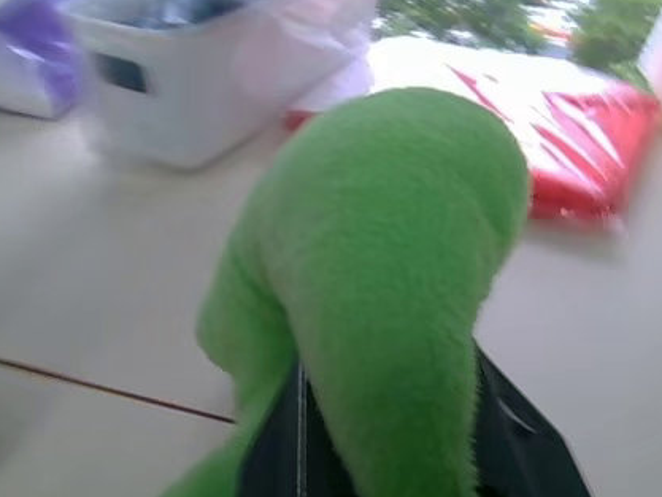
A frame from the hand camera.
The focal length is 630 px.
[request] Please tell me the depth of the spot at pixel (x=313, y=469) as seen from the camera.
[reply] 61 millimeters from the camera.
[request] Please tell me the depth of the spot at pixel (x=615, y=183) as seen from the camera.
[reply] 378 millimeters from the camera.
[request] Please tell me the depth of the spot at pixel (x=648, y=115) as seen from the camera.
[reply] 454 millimeters from the camera.
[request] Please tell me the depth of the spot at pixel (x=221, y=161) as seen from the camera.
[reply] 390 millimeters from the camera.
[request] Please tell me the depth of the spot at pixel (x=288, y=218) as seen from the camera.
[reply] 82 millimeters from the camera.
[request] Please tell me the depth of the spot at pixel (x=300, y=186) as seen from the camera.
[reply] 84 millimeters from the camera.
